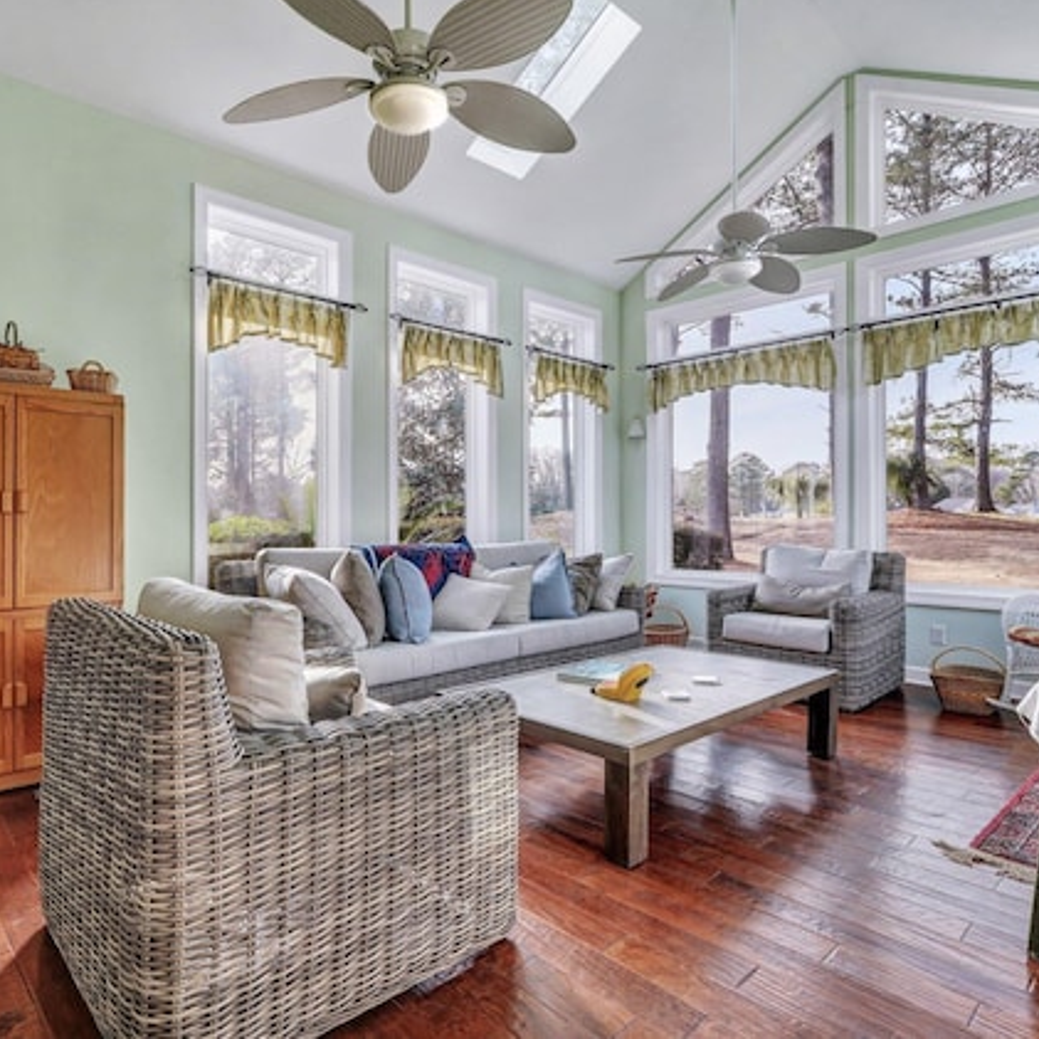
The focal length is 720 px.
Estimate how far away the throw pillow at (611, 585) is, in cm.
475.4
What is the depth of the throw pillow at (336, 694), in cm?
182.7
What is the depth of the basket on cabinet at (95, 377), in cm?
315.6
